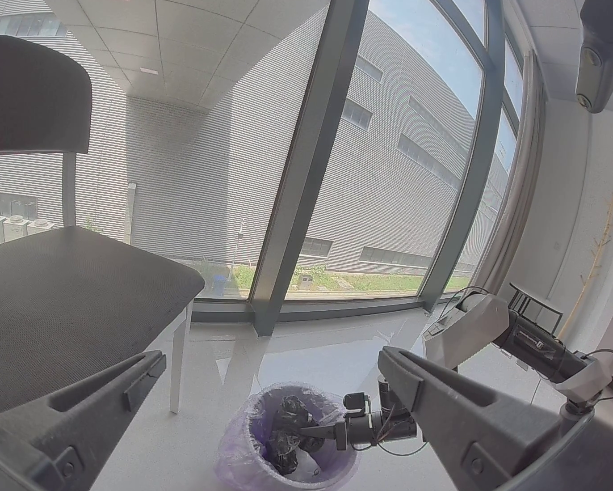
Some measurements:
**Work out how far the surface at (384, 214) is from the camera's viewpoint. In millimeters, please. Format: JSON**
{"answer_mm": 1249}

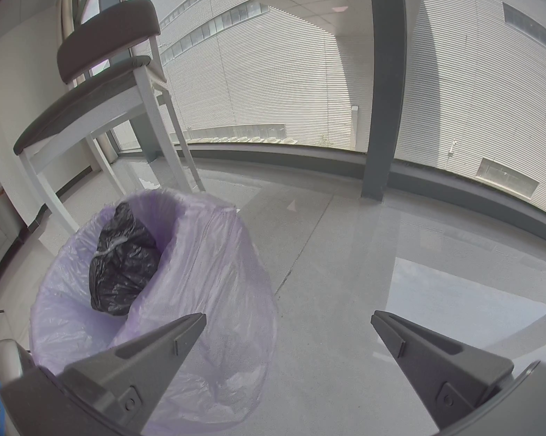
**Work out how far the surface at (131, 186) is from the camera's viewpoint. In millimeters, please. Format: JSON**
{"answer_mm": 925}

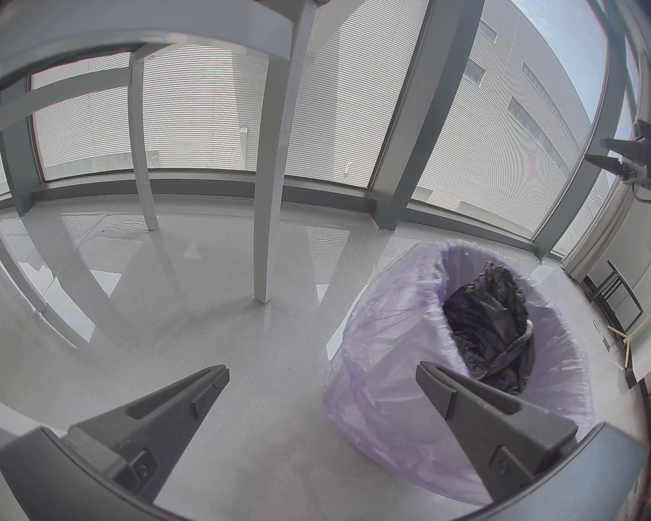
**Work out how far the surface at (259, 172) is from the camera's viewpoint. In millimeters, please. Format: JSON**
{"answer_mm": 207}

